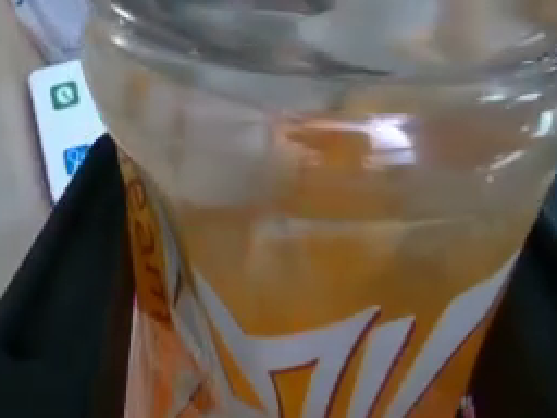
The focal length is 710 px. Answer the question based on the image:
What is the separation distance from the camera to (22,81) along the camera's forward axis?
44.5 cm

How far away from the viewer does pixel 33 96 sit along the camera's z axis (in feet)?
1.453

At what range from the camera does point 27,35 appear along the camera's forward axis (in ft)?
1.569

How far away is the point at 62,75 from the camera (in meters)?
0.448
